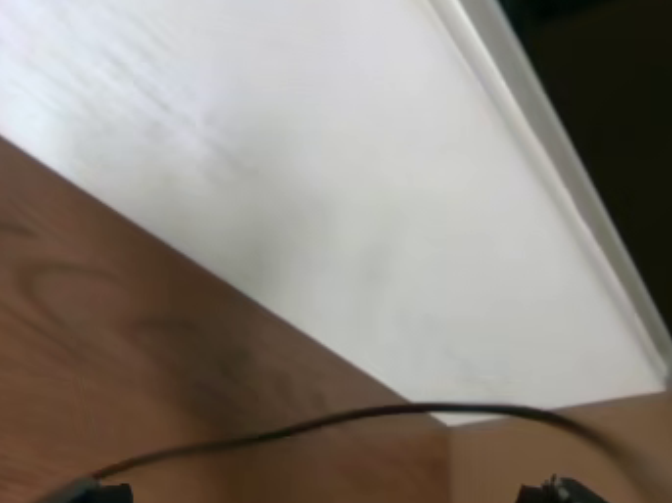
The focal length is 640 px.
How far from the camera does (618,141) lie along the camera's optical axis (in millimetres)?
665

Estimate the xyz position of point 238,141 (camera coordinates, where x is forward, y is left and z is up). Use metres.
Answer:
(0.527, 0.081, 0.089)

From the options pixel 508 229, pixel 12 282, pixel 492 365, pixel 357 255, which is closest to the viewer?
pixel 12 282

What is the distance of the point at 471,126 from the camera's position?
1.661 ft

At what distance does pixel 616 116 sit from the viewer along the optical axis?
65.4cm

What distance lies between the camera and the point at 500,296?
72.7 centimetres

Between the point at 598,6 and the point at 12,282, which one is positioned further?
the point at 598,6

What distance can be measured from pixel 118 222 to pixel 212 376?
183 millimetres

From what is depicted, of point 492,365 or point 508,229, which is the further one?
point 492,365

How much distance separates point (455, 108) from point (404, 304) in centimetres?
31.1

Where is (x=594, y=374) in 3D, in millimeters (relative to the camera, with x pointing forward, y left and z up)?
(911, -372, -179)

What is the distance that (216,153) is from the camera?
21.21 inches

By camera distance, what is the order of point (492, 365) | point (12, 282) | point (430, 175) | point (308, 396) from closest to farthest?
1. point (12, 282)
2. point (430, 175)
3. point (308, 396)
4. point (492, 365)

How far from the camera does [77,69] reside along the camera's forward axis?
0.468 meters

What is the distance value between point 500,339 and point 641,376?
25.7 cm

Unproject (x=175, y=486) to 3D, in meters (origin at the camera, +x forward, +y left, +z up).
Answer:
(0.570, 0.148, -0.217)

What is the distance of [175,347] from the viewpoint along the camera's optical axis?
0.621m

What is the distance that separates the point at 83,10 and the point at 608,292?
0.594 m

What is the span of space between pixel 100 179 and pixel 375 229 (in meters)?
0.258

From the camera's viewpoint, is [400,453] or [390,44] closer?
[390,44]

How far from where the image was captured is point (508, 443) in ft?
3.401

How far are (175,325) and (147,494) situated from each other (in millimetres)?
164

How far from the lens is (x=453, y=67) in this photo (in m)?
0.459
